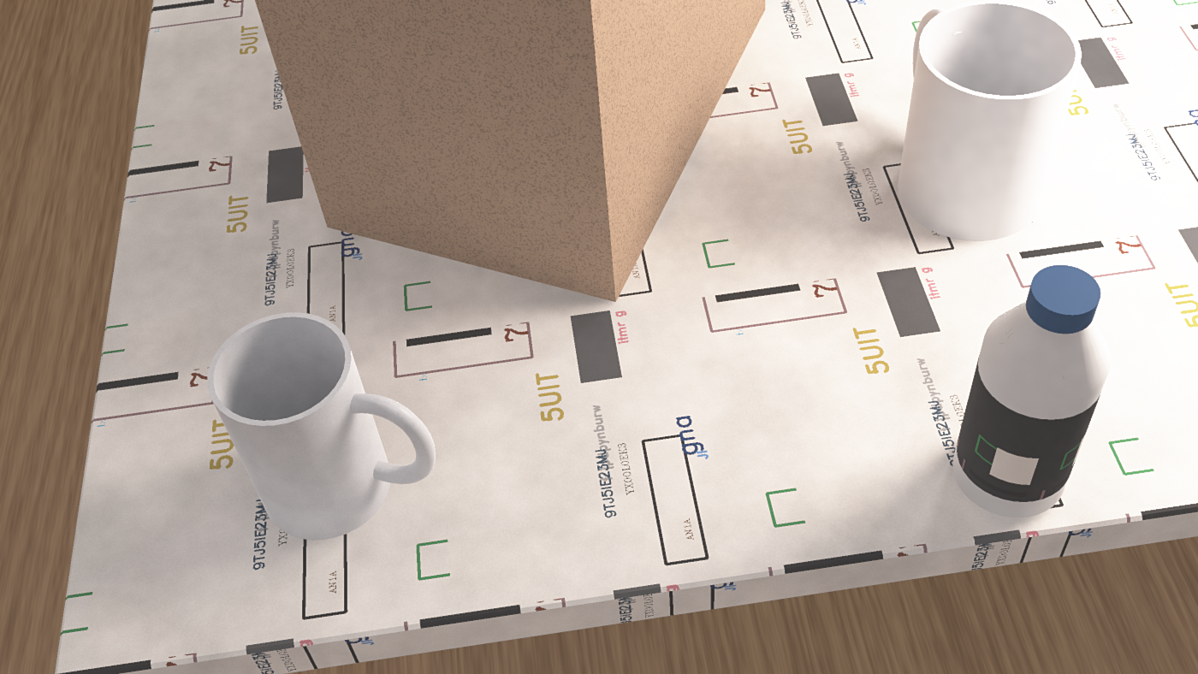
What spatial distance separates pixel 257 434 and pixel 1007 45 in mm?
493

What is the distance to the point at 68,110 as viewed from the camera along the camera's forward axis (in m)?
2.355

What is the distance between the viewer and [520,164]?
728 mm

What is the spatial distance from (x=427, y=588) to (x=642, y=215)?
0.861 feet

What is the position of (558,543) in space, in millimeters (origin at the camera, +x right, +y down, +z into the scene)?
(-21, 108, 684)

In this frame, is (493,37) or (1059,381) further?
(493,37)

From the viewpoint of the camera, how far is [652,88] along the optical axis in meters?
0.749

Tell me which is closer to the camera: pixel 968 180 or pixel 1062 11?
pixel 968 180

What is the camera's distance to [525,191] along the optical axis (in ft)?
2.438

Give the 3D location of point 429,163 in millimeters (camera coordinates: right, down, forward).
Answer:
(-98, -100, 758)

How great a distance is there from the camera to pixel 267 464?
0.643m

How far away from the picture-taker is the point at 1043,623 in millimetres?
1602

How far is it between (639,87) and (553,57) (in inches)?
3.22

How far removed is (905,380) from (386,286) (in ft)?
1.039

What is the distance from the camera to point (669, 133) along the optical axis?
2.643 ft

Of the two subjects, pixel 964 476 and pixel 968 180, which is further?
pixel 968 180

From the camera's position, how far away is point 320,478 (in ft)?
2.147

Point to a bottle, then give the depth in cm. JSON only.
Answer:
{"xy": [1033, 396], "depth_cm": 60.1}
